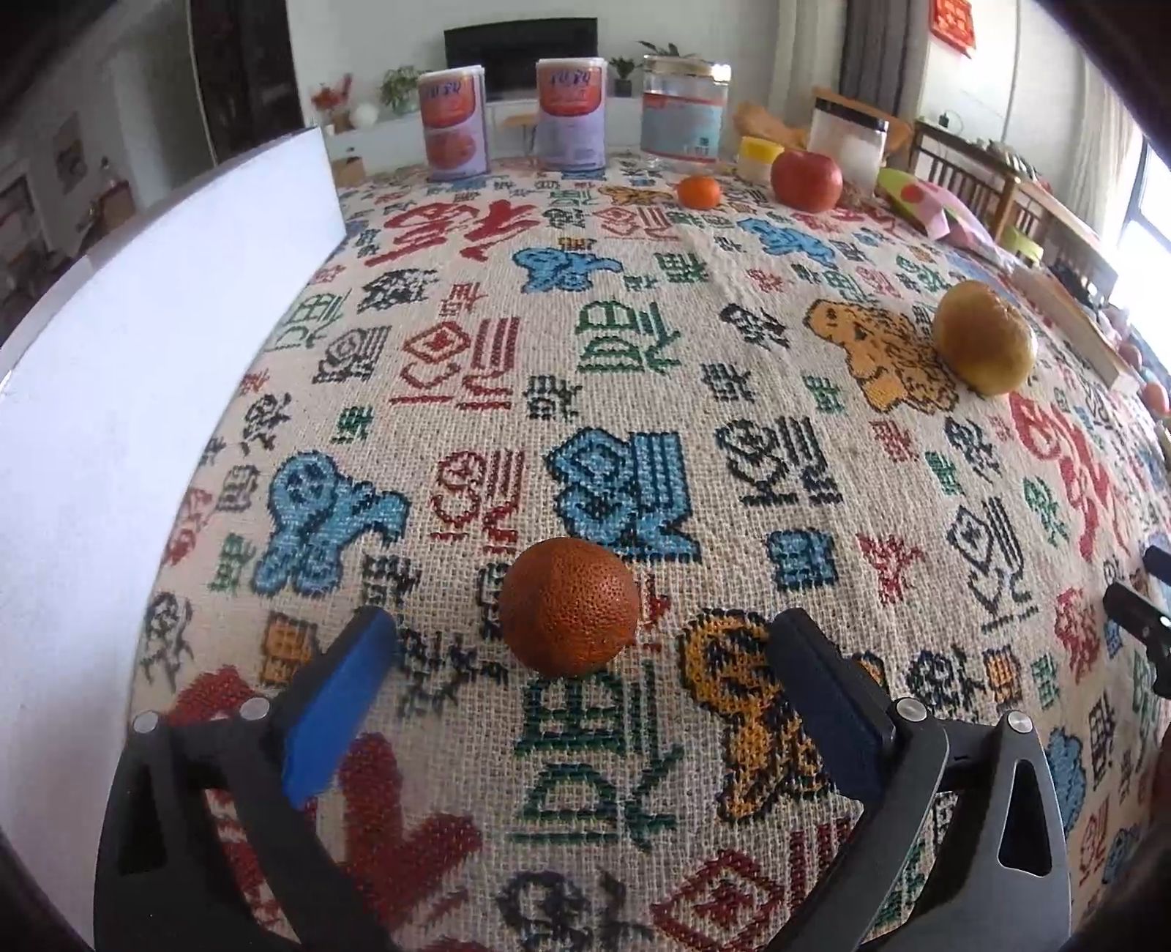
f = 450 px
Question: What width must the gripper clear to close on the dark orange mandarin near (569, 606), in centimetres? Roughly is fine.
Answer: It's about 3cm across.

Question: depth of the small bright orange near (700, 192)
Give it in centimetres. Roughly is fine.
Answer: The small bright orange near (700, 192) sits about 28cm away.

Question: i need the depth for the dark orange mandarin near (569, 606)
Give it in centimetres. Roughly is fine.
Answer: It's 9cm away.

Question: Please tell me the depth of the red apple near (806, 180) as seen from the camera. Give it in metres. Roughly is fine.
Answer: Looks like 0.29m.

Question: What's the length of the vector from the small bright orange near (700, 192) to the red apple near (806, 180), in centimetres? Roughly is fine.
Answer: Approximately 12cm.

